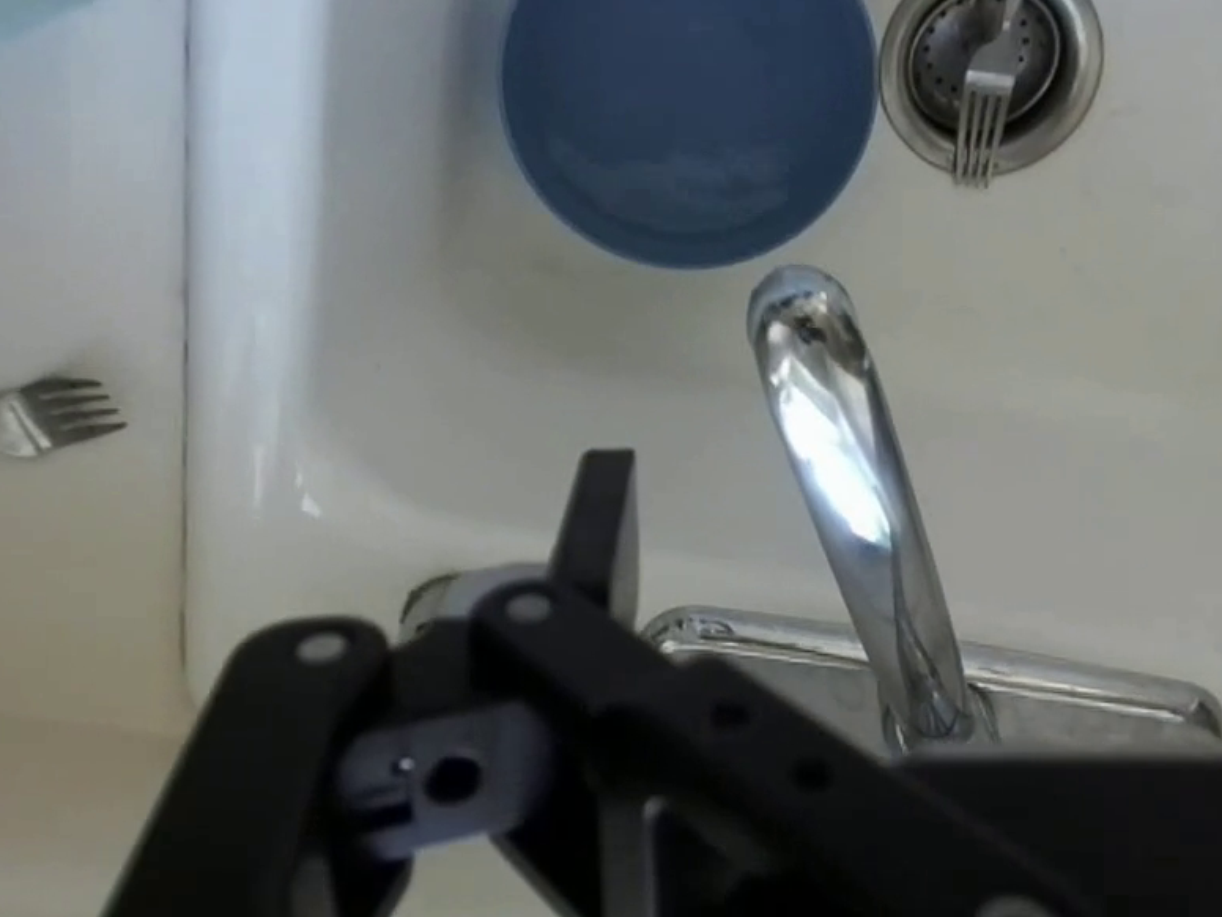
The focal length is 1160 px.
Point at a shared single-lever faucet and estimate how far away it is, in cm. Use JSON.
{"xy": [827, 402], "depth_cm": 29.5}
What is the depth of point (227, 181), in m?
0.405
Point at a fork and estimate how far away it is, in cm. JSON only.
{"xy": [51, 413], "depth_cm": 44.4}
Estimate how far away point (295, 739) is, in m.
0.095
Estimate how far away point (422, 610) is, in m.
0.464
